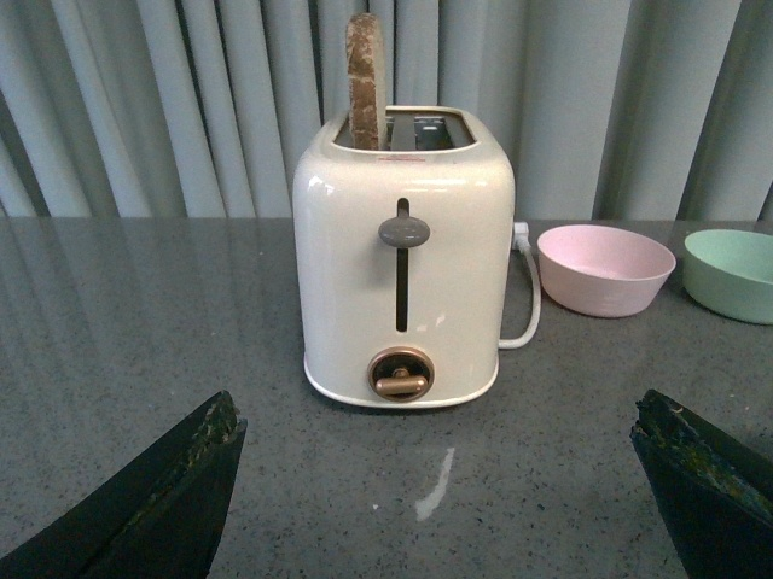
<question>how far is the toaster in front of gripper along the direction its pointing
[millimeters] Answer in a sentence.</question>
<answer>It's 133 millimetres.</answer>
